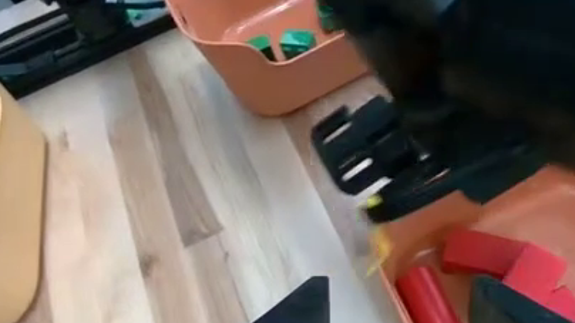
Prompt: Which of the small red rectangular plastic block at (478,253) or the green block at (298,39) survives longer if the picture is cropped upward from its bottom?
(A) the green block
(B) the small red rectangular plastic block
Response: (A) the green block

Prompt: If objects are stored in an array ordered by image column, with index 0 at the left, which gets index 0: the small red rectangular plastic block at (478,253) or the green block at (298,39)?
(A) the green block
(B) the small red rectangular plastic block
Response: (A) the green block

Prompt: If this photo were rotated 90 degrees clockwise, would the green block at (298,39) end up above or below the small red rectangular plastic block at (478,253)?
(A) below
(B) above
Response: (B) above

